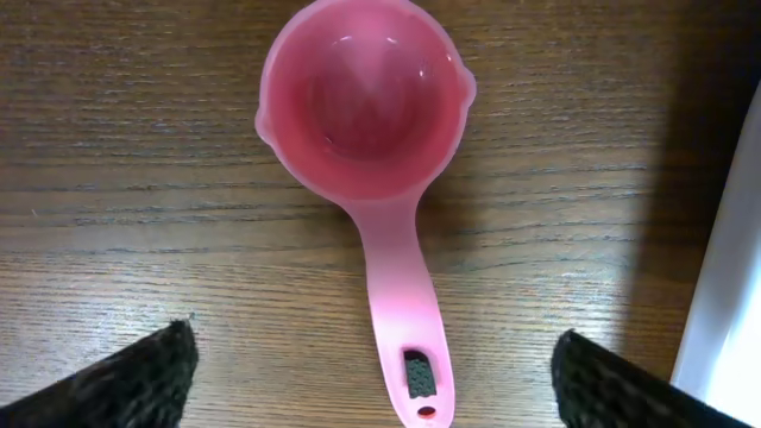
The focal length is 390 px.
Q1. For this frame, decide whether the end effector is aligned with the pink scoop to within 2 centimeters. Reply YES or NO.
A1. NO

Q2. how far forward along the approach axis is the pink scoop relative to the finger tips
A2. 4.0 centimeters

